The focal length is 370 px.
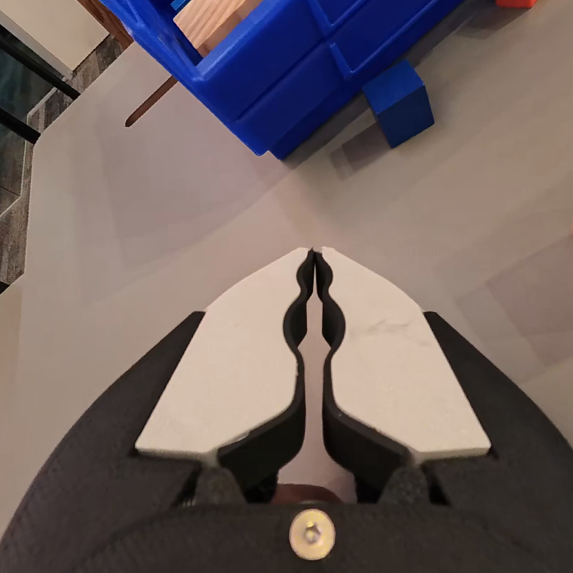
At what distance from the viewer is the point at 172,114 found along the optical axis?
1.127 ft

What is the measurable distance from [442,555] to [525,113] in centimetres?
18.4

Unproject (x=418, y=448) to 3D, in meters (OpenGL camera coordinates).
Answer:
(0.023, -0.028, -0.062)

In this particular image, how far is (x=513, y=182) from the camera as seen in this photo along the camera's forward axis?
15.0 cm

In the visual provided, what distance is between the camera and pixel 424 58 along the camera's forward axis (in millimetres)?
204

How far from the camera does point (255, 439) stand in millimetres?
66

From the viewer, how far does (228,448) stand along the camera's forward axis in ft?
0.213

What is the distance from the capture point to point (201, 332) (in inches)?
3.54

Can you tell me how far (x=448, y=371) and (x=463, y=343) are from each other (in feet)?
0.034

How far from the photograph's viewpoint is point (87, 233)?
338 millimetres

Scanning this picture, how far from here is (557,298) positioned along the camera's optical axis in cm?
12.5

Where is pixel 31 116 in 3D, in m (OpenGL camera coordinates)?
(-2.341, 1.578, -3.587)

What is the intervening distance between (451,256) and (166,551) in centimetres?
14.4

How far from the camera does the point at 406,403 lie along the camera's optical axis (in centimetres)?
7.0

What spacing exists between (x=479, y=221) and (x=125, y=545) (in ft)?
0.522

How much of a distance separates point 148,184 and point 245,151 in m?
0.102

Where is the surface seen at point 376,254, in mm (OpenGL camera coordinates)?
(45, 16, -173)

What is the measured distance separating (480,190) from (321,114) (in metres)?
0.107
